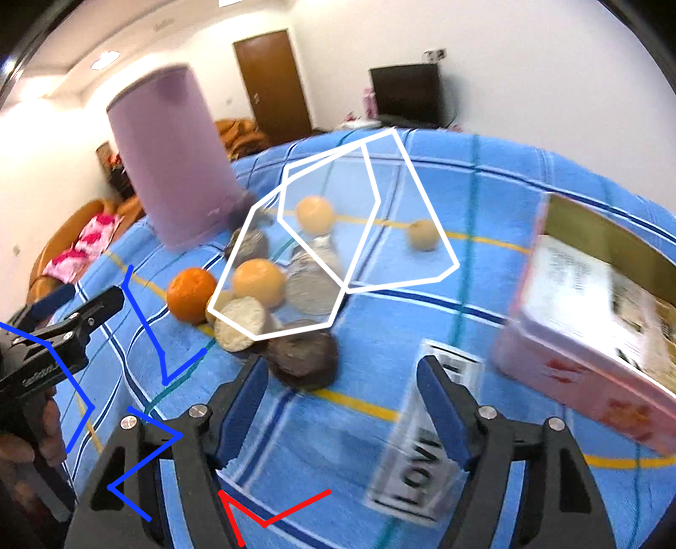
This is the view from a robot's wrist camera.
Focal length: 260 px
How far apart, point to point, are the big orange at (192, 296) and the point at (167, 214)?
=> 15.5 cm
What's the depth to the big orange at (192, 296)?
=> 17.7 cm
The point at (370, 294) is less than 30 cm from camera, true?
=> yes
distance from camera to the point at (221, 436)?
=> 6.1 cm
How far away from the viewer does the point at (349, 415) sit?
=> 12.0 cm
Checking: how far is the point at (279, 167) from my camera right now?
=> 31.7 cm
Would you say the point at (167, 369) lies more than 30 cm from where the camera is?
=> no
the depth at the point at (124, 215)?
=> 206.4 cm
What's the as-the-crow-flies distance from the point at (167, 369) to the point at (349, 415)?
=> 14.1 cm
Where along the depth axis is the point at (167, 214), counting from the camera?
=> 25.2 cm
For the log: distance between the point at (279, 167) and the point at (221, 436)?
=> 33.4 cm
